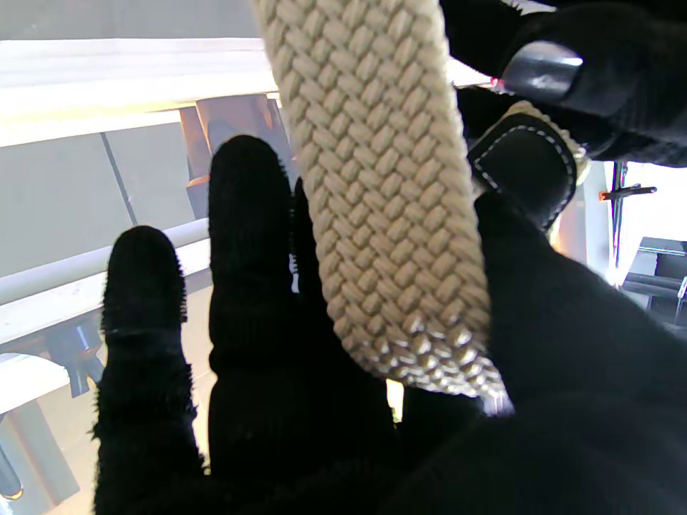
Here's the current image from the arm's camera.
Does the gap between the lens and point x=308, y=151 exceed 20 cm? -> no
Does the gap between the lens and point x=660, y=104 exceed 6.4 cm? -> yes
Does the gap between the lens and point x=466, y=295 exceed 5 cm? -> yes
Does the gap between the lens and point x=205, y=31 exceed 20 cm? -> yes
